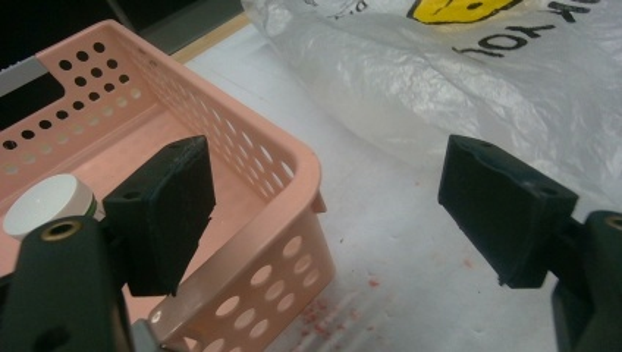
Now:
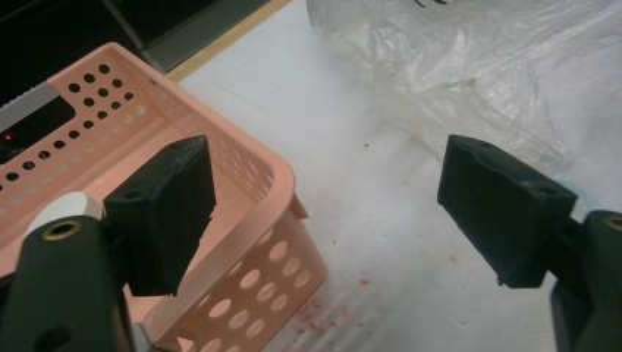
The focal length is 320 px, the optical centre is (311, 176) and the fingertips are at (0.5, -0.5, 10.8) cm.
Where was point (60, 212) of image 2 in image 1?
[45, 195]
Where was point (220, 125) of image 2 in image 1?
[232, 108]
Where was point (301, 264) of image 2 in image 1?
[312, 262]
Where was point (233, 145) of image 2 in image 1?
[244, 129]
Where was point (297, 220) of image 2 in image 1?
[314, 215]
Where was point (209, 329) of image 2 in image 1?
[214, 328]
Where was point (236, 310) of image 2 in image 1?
[243, 308]
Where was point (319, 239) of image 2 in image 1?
[325, 237]
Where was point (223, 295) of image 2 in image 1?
[233, 292]
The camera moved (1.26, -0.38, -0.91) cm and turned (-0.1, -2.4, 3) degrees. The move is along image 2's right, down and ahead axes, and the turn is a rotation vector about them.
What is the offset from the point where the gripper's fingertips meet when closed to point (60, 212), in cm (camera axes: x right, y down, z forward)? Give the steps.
Match in image 1: (45, 195)
Lens distortion: small
Corrected for the turn = (45, 195) rotated by (0.1, 2.4, -3) degrees = (68, 207)
Disparity in x = 68 - 60 = 8 px, too small to triangulate
Depth by eye ≈ 19.2 cm
Right of the camera ≈ -15.3 cm
Down from the camera ≈ 2.2 cm
From the fingertips = (right, down, depth) - fingertips = (-15.3, 2.2, 19.2) - (0.5, -0.5, 10.8) = (-15.8, 2.7, 8.4) cm
Is that point where the fingertips would close? no
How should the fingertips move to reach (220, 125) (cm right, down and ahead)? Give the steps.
Match in image 1: (232, 108)
Lens distortion: small
Corrected for the turn = (232, 108) rotated by (0.1, 2.4, -3) degrees = (243, 112)
Disparity in x = 243 - 220 = 23 px
Pixels from centre = 243 - 311 = -68 px
Depth = (focal length · move right - pixels from centre · move ahead) / disparity = (320 · 1.26 - (-68) · (-0.91)) / 23 = (403.2 - 61.88) / 23 = 341.32 / 23 = 14.8 cm
Right of the camera = (x - centre x) · depth / focal length = (220 - 311) · 14.8 / 320 = -4.2 cm
Down from the camera = (y - centre y) · depth / focal length = (125 - 176) · 14.8 / 320 = -2.4 cm
From the fingertips = (right, down, depth) - fingertips = (-4.2, -2.4, 14.8) - (0.5, -0.5, 10.8) = (-4.7, -1.9, 4.0) cm
Is that point where the fingertips would close? no
